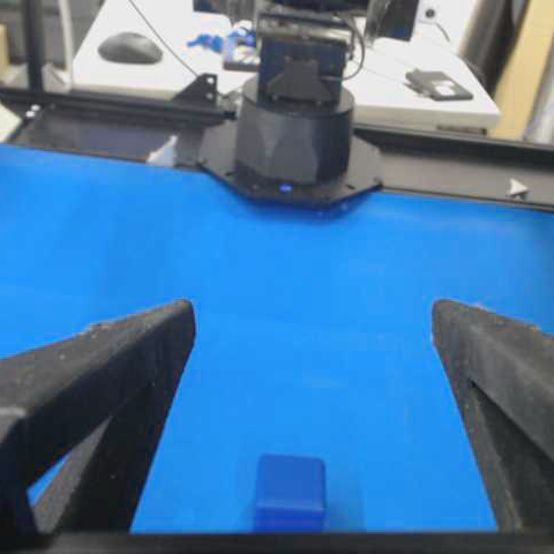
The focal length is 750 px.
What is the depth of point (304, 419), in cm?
52.9
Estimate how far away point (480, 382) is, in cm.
13.4
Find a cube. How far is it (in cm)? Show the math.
Location: (289, 492)
Opposite edges: (255, 493), (324, 493)
Span in pixels = 324 − 255 = 69 px
Real span ≈ 3.9 cm
Distance from the camera = focal length × real span ÷ span in pixels = 750 × 3.9 ÷ 69 = 42.4 cm
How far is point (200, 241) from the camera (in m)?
0.691
